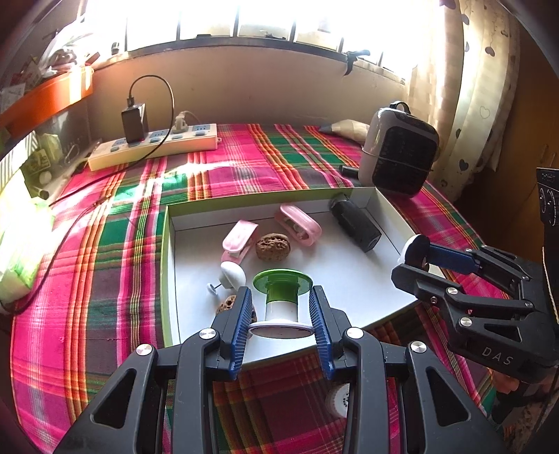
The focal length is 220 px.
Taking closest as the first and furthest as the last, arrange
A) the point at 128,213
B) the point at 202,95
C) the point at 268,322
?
the point at 268,322 < the point at 128,213 < the point at 202,95

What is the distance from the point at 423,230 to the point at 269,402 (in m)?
0.293

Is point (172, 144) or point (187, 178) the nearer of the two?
point (187, 178)

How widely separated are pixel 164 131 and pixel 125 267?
0.940 ft

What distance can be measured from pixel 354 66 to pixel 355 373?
2.178 ft

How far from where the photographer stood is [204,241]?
0.656 ft

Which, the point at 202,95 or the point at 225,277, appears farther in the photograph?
the point at 202,95

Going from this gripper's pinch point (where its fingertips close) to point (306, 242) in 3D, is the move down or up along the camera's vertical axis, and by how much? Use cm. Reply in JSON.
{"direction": "up", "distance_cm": 3.0}

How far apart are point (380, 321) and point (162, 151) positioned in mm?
382

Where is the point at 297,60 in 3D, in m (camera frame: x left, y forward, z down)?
(-0.044, 0.403, -0.443)

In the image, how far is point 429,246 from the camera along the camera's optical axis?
15.1 cm

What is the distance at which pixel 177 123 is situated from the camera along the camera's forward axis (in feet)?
1.039

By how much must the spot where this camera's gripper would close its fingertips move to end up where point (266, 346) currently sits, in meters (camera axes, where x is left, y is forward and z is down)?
(0.010, 0.013, 0.045)

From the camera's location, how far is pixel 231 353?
7.2cm

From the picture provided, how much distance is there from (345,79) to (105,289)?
0.671 metres

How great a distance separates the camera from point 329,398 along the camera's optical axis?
0.113 metres

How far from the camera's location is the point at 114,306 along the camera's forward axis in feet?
0.457

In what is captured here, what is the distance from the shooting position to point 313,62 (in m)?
0.412

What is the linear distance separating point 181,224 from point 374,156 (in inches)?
10.18

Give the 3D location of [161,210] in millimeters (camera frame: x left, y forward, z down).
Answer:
(137, 223, -31)

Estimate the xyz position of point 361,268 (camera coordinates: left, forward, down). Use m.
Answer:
(-0.083, 0.205, 0.032)

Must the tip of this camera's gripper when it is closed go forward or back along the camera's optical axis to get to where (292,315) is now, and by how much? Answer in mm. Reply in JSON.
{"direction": "back", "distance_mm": 30}

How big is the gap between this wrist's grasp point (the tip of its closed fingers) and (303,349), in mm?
38

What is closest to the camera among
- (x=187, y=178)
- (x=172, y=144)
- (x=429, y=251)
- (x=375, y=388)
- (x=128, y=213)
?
(x=375, y=388)

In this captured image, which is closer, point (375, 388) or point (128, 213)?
point (375, 388)

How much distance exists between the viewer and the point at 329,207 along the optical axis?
245 mm

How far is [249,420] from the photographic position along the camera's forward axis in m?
0.105
